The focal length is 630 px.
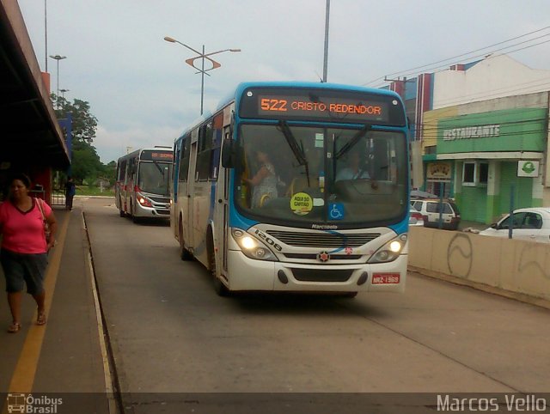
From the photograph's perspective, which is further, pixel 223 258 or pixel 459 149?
pixel 459 149

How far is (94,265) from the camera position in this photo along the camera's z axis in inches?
521

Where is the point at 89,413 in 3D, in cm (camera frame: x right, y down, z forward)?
(-141, 157, 482)

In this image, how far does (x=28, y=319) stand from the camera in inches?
308

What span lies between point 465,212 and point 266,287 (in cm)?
3017

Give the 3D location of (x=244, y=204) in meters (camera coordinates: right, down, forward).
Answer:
(-0.40, -0.03, 8.27)

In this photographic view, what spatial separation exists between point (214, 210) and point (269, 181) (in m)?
1.77

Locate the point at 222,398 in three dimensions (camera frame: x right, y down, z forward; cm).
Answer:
(-44, 158, 525)

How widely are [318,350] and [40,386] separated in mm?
2863

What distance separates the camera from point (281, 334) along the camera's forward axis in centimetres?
754

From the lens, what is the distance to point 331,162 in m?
8.41

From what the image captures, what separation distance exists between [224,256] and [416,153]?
3010 mm

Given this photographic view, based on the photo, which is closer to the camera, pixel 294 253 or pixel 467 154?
pixel 294 253

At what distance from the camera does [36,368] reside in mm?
5832

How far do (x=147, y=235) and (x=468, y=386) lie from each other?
53.5 feet

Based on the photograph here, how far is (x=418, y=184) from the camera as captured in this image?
28.9ft

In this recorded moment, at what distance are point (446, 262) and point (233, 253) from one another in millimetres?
6239

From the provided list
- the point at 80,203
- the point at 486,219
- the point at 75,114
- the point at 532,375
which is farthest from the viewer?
the point at 75,114

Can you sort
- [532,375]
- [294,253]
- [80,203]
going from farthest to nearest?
[80,203]
[294,253]
[532,375]

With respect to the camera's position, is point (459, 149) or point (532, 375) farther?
point (459, 149)

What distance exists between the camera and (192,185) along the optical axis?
12797 mm

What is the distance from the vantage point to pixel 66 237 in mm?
18828

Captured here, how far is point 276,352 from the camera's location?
669cm
